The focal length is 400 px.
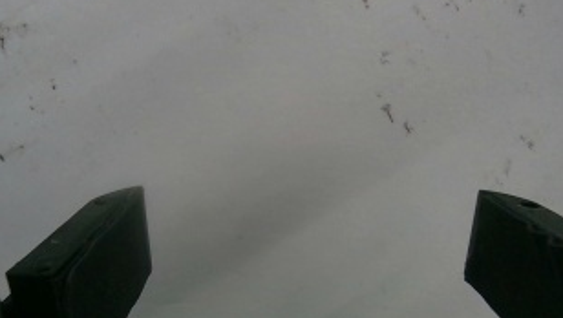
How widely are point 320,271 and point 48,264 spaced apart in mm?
111

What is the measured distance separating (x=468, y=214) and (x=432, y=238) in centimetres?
1.8

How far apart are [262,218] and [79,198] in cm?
6.8

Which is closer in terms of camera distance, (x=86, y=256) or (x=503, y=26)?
(x=86, y=256)

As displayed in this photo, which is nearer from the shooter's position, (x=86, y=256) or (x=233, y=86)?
(x=86, y=256)

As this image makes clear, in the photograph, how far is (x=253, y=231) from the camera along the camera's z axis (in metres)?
0.151

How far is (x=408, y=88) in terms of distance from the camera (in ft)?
0.515

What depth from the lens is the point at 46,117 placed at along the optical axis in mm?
140

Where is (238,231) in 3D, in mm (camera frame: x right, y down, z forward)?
(-17, 28, 151)

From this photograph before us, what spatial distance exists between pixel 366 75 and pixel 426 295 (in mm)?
92

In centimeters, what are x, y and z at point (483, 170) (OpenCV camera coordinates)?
(8.1, 0.5, 16.3)

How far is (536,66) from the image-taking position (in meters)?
0.164

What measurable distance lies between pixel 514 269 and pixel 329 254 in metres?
0.082

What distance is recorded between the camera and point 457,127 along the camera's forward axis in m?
0.160

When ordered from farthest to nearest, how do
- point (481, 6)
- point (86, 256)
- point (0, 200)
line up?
point (481, 6), point (0, 200), point (86, 256)

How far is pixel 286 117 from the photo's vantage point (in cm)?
15.1

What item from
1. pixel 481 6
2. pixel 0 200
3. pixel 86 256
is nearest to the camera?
pixel 86 256

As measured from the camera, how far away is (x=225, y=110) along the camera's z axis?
148mm

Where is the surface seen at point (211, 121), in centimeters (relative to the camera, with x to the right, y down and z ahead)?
(-2.6, -1.4, 14.8)

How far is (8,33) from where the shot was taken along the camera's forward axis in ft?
0.451

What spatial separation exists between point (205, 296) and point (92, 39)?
0.341 feet

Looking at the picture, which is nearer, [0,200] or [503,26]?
[0,200]

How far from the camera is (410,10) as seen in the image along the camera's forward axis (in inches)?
6.14
